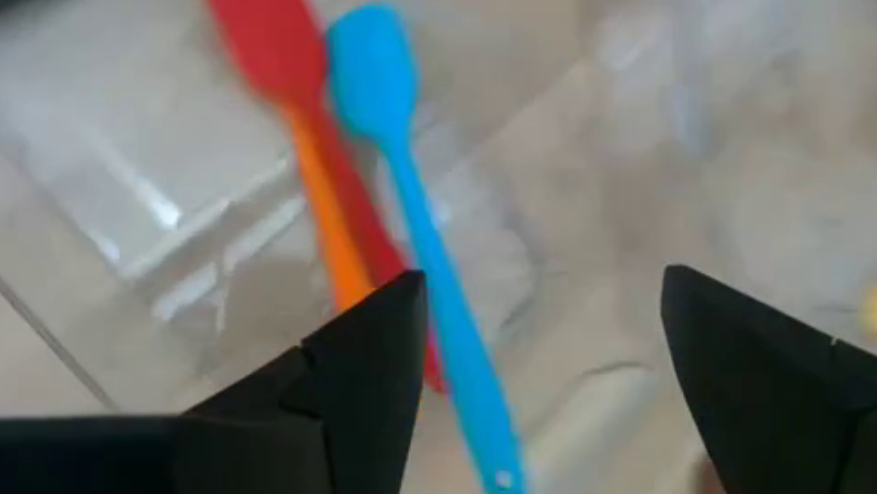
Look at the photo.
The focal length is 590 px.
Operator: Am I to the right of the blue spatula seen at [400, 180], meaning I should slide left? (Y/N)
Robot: Y
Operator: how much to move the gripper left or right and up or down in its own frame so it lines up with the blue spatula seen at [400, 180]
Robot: 4.4 cm to the left, then 2.0 cm down
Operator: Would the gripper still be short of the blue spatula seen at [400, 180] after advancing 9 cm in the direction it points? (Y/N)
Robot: Y
